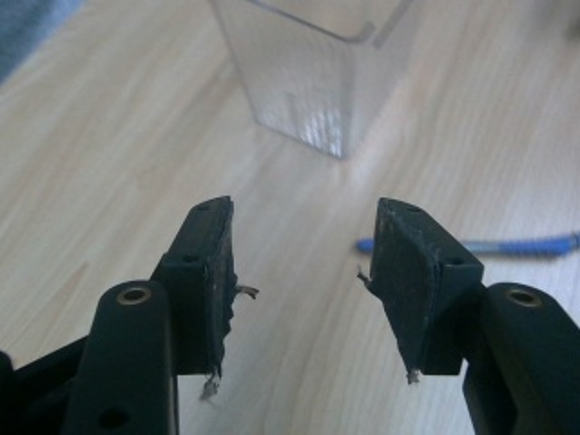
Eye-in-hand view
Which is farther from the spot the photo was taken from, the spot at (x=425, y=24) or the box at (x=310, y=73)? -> the spot at (x=425, y=24)
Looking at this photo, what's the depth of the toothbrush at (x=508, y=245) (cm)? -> roughly 23.1 centimeters
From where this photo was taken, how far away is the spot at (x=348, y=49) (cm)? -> roughly 18.1 centimeters
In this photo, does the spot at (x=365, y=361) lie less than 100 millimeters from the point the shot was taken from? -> no
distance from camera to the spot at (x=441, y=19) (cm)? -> roughly 32.3 centimeters
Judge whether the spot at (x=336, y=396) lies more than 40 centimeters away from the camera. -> no
